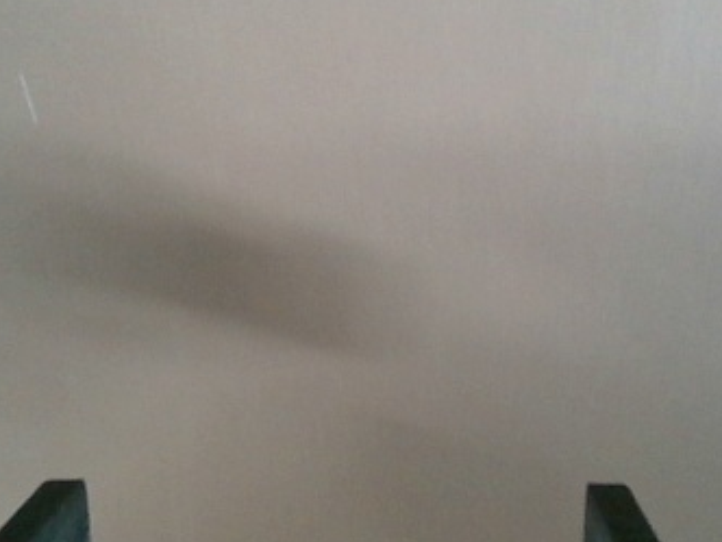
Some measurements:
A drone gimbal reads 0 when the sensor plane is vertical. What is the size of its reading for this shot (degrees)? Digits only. 67
